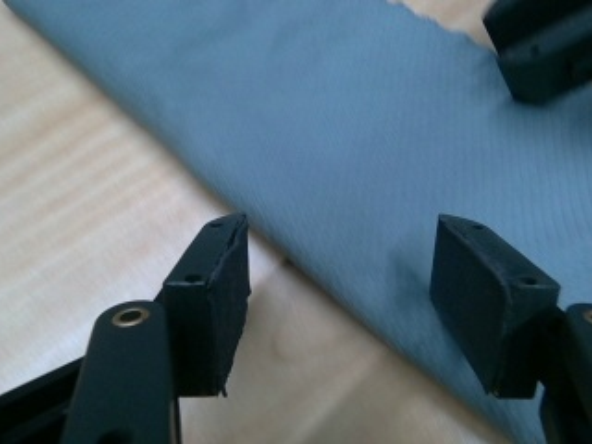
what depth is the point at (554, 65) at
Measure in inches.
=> approximately 5.0 in
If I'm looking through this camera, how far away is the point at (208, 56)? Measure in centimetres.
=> approximately 15.8 cm
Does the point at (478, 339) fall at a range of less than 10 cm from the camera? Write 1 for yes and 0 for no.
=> 1
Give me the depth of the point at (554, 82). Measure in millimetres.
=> approximately 131 mm
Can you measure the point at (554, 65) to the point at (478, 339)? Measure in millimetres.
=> approximately 102 mm
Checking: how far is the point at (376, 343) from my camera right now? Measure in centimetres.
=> approximately 10.7 cm
